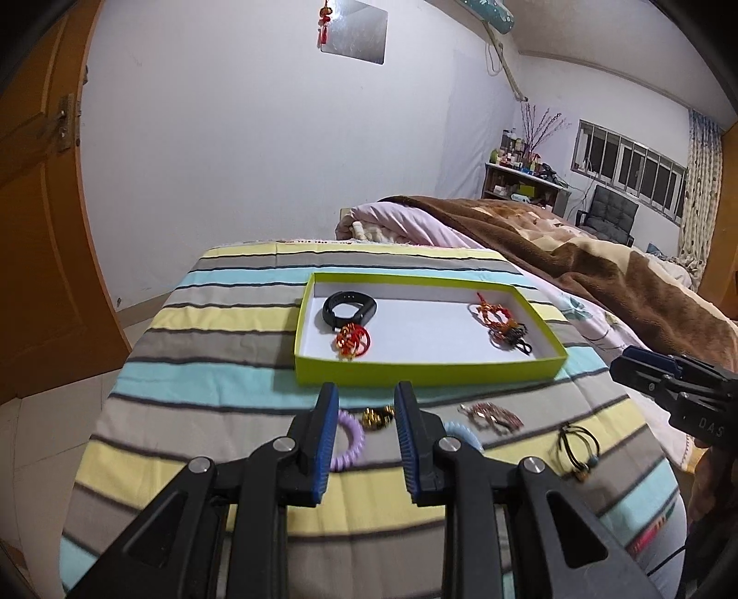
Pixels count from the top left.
* **3D distance between the pink trinket near (x=491, y=415) and the red knot near (x=352, y=342):** 5.7 in
* **which nearer the green tray near (x=429, y=371) or the red knot near (x=352, y=342):** The green tray
* **depth reading for the pink trinket near (x=491, y=415):** 8.6 in
* **nearer of the spot at pixel (x=216, y=331) and the spot at pixel (x=556, y=212):** The spot at pixel (x=216, y=331)
* **the spot at pixel (x=516, y=167) / the green tray near (x=429, y=371) distance:** 102.1 in
